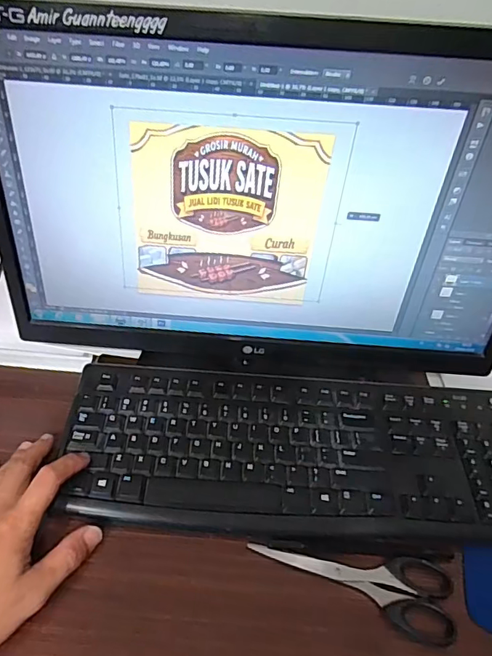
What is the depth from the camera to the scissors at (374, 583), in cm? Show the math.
Opposite edges: (253, 543), (441, 647)
Real span across the line of sight ≈ 16.3 cm
Span in the image = √((441 − 253)² + (647 − 543)²) = 215 px
Focal length ≈ 470 px
Distance = focal length × real span / span in the image = 470 × 16.3 / 215 = 35.6 cm
